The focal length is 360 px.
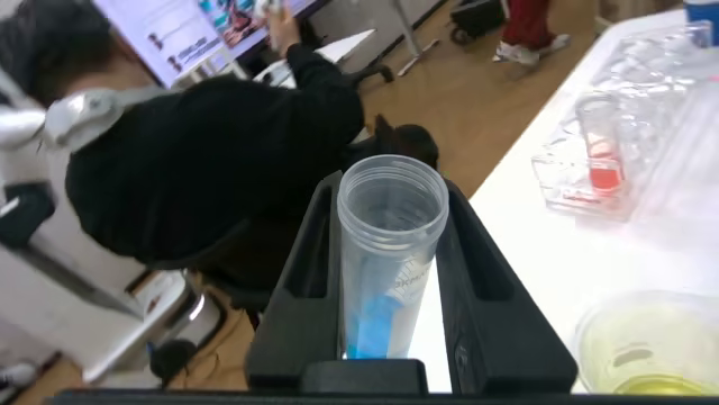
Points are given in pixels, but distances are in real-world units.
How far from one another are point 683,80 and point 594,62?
0.464 ft

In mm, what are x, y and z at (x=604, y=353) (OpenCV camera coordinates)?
(195, 118, 279)

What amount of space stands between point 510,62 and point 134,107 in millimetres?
2232

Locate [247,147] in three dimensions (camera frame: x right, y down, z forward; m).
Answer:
(-0.178, -0.090, 0.614)

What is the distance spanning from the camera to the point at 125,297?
5.638 ft

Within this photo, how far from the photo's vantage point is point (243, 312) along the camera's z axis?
72.43 inches

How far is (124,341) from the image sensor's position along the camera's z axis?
160.9 centimetres

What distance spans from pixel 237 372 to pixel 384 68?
2.458m

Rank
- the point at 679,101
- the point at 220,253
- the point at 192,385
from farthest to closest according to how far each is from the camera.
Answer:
1. the point at 192,385
2. the point at 220,253
3. the point at 679,101

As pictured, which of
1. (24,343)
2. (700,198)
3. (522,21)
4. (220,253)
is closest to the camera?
(700,198)

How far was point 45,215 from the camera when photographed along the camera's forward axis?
1.427 meters

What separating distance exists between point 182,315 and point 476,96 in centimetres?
199.9

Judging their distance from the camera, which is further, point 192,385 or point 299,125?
point 192,385

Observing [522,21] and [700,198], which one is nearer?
[700,198]

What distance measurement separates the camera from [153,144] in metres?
0.588

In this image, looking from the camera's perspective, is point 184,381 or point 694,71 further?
point 184,381

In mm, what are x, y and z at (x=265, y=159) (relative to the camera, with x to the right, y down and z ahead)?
(-150, -72, 624)

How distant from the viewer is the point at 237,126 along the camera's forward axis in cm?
60.5

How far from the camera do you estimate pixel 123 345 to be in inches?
62.86

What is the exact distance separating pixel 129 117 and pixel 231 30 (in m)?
2.240

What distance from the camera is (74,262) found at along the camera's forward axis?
5.177ft

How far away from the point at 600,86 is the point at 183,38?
8.280 ft

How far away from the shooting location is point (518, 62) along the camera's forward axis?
2153 mm
